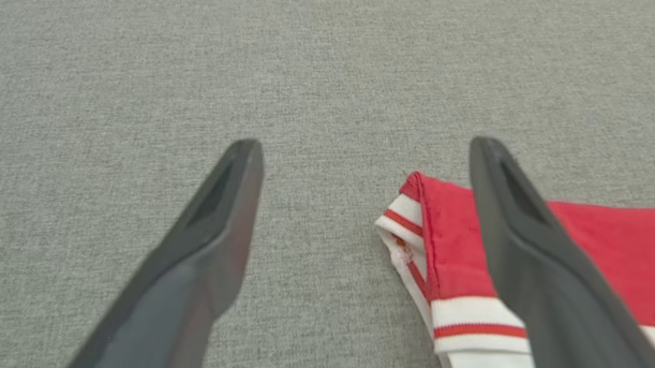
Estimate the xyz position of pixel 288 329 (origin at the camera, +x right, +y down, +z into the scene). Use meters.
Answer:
(-0.014, 0.053, 0.201)

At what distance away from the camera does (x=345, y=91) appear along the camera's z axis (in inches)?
10.68

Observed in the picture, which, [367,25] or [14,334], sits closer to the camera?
[14,334]

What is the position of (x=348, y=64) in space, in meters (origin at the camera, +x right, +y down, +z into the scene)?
(0.012, -0.066, 0.284)

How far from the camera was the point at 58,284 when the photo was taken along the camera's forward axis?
0.677 feet

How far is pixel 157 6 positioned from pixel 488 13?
0.683 ft

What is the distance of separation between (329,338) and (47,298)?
4.20 inches

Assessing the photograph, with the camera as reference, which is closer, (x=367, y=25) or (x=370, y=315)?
(x=370, y=315)

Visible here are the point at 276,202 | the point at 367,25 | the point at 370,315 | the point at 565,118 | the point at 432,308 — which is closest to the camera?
the point at 432,308

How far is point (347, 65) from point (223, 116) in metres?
0.07

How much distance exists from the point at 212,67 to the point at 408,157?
0.383 ft

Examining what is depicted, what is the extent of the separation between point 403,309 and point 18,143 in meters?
0.19

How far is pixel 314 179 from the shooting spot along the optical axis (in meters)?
0.24

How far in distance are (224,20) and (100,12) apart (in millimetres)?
76

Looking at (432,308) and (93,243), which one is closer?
(432,308)

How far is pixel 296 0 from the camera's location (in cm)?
32.2

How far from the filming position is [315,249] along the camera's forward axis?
0.22 metres

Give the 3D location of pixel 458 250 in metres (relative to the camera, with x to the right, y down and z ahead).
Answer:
(0.047, 0.023, 0.190)

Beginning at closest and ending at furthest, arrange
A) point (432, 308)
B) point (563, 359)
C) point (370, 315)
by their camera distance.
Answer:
point (563, 359) → point (432, 308) → point (370, 315)

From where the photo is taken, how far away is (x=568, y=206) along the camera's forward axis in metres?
0.23

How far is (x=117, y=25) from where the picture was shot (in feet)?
0.98

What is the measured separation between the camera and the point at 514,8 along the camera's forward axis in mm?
331

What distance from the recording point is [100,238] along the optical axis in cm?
21.8
